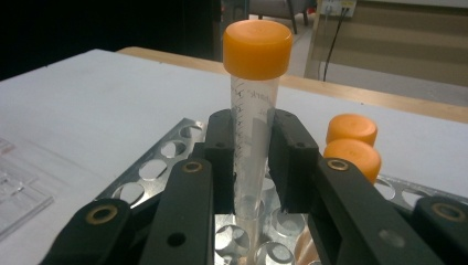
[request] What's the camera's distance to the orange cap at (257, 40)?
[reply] Measured from the camera, the orange cap at (257, 40) is 62 millimeters away.
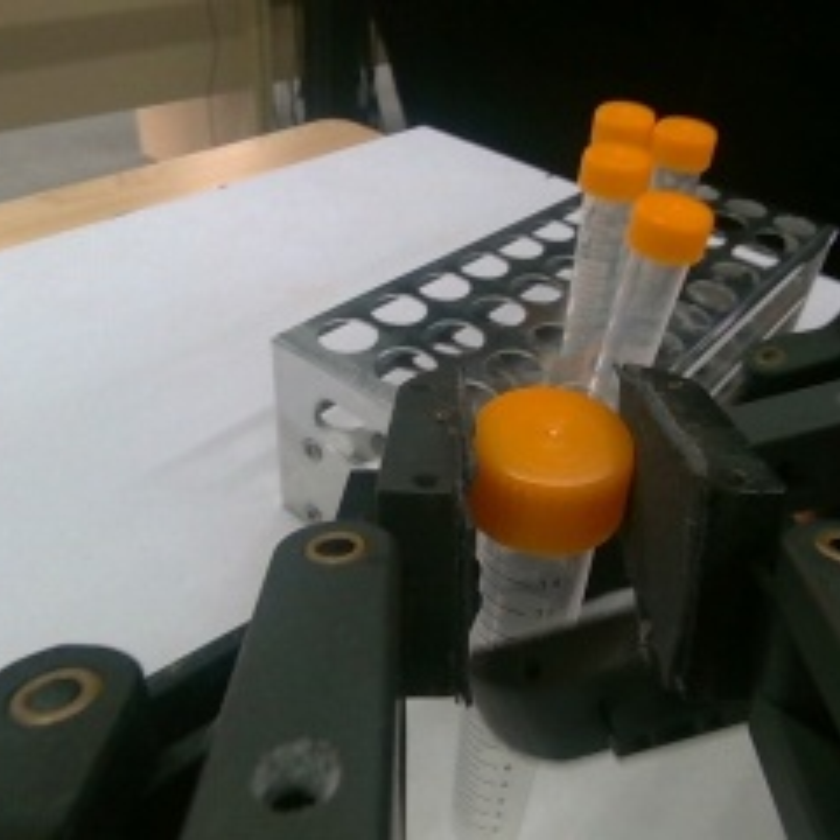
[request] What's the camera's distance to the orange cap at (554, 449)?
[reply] Measured from the camera, the orange cap at (554, 449) is 93 millimeters away.
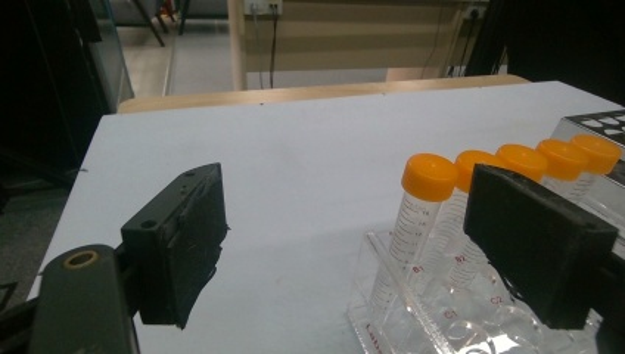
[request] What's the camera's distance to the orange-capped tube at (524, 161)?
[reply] Measured from the camera, the orange-capped tube at (524, 161) is 137 millimeters away.
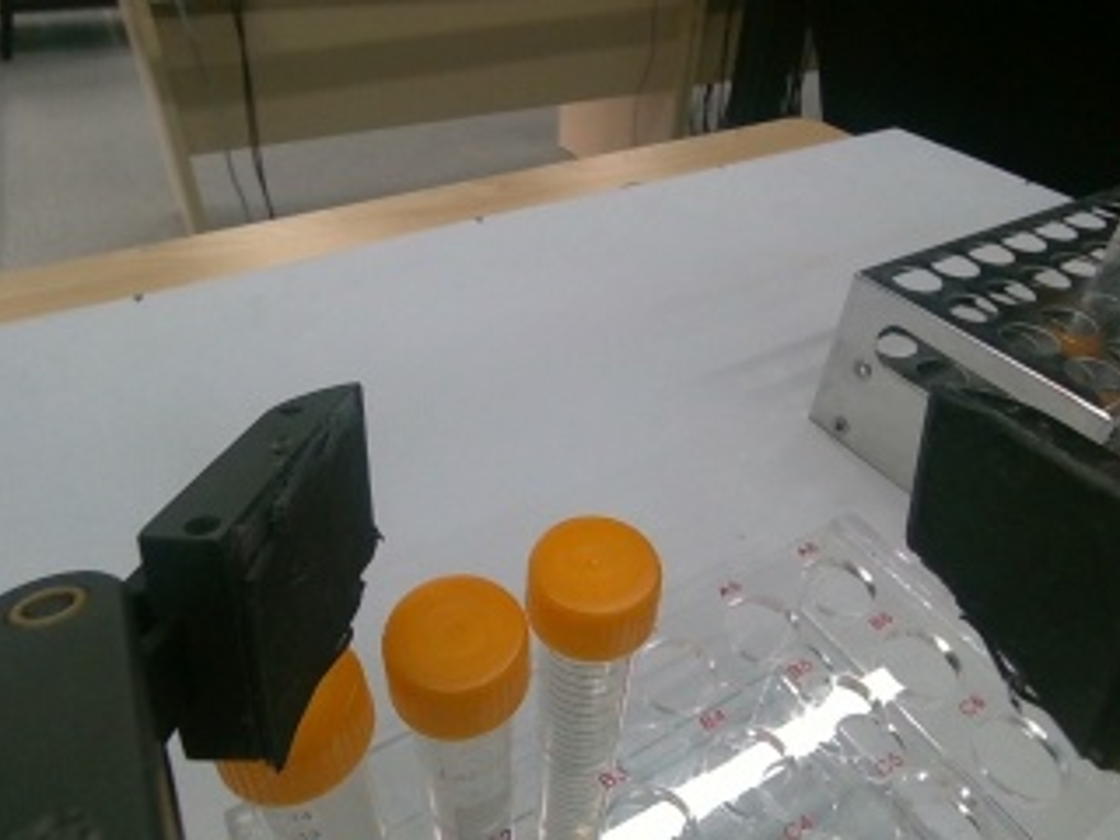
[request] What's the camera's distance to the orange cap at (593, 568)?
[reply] Measured from the camera, the orange cap at (593, 568) is 114 millimeters away.
